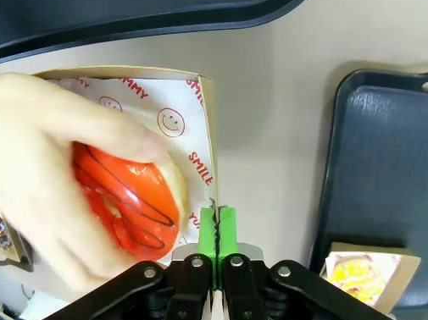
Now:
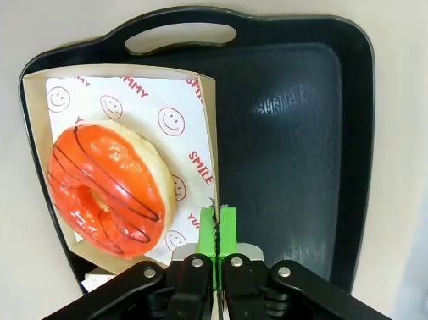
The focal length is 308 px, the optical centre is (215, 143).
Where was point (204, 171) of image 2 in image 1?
moved
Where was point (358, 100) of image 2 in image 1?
out of view
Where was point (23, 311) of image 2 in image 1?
hidden
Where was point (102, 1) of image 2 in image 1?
[406, 40]
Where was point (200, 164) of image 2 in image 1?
moved
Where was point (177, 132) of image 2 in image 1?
moved
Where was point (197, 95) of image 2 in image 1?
moved
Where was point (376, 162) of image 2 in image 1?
out of view
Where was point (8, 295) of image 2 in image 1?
hidden
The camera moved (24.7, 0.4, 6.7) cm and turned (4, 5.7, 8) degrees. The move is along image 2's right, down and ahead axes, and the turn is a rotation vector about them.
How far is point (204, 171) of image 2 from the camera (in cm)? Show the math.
In image 1: it moved, so can't triangulate
Depth ≈ 16.0 cm
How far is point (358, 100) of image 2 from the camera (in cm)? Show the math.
In image 1: out of view, so can't triangulate
Depth ≈ 21.9 cm
